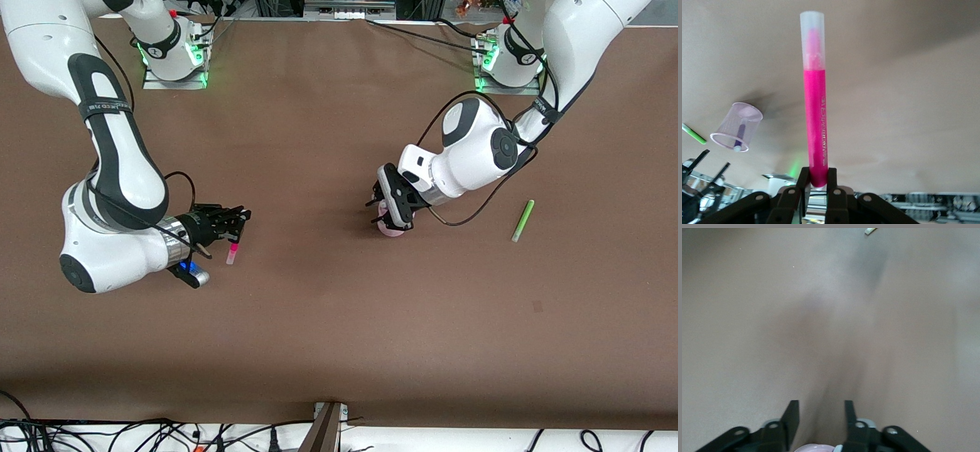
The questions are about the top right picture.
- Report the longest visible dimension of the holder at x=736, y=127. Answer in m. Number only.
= 0.126
